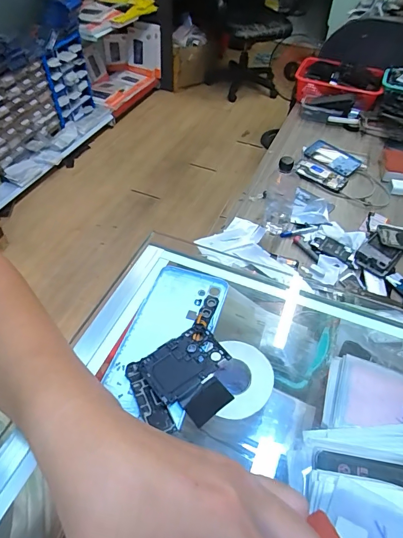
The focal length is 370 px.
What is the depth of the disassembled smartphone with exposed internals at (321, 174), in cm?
104.2
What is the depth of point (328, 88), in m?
1.232
